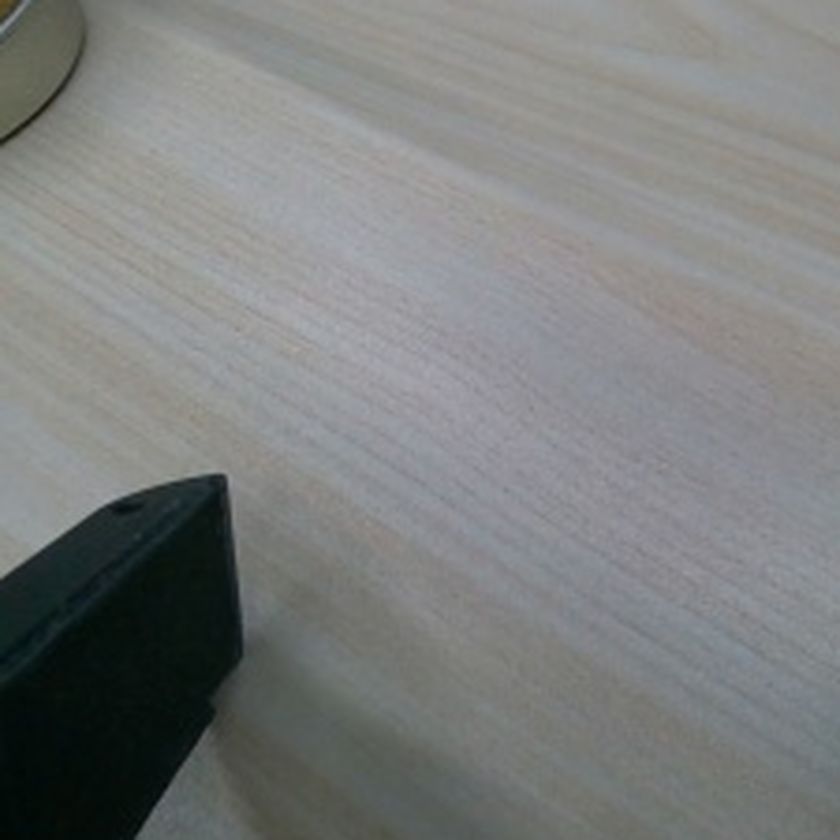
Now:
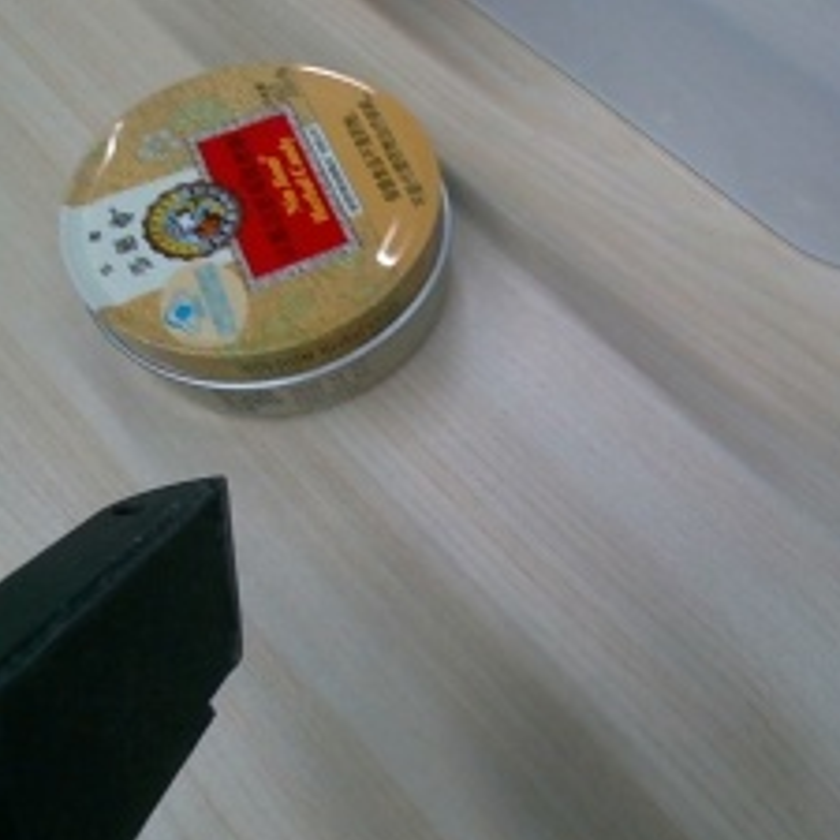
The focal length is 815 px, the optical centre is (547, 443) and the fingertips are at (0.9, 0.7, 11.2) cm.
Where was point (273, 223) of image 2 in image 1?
out of view
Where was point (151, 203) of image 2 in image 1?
out of view
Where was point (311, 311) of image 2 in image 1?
out of view
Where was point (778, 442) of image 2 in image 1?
[474, 128]
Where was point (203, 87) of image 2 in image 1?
out of view
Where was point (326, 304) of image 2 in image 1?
out of view
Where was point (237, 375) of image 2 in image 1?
out of view
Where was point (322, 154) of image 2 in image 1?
out of view
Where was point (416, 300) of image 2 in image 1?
[8, 18]
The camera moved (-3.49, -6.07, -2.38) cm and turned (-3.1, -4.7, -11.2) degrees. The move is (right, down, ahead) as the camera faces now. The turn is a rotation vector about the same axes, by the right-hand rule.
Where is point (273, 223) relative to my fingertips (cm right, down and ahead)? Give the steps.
In image 1: out of view, so can't triangulate
Estimated depth ≈ 14.9 cm
Right of the camera = (x − centre x) × depth / focal length = (273 − 547) × 14.9 / 815 = -5.0 cm
Down from the camera = (y − centre y) × depth / focal length = (223 − 443) × 14.9 / 815 = -4.0 cm
From the fingertips = (right, down, depth) − fingertips = (-5.0, -4.0, 14.9) − (0.9, 0.7, 11.2) = (-5.9, -4.7, 3.7) cm
Would closing now pinch that exact spot? no
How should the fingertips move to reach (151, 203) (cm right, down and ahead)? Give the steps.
In image 1: out of view, so can't triangulate
Estimated depth ≈ 15.1 cm
Right of the camera = (x − centre x) × depth / focal length = (151 − 547) × 15.1 / 815 = -7.3 cm
Down from the camera = (y − centre y) × depth / focal length = (203 − 443) × 15.1 / 815 = -4.4 cm
From the fingertips = (right, down, depth) − fingertips = (-7.3, -4.4, 15.1) − (0.9, 0.7, 11.2) = (-8.2, -5.1, 3.9) cm
Would closing now pinch that exact spot? no
